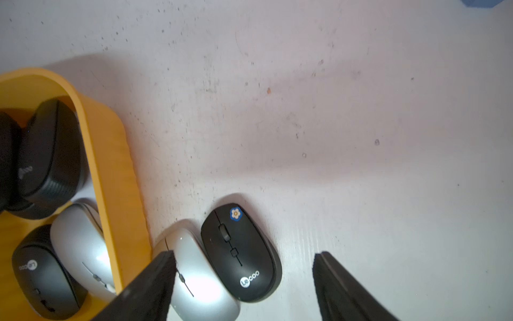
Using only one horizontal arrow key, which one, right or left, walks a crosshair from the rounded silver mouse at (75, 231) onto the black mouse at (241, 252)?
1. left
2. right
2. right
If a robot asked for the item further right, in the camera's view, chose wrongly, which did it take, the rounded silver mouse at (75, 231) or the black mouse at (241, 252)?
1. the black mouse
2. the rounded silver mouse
2. the rounded silver mouse
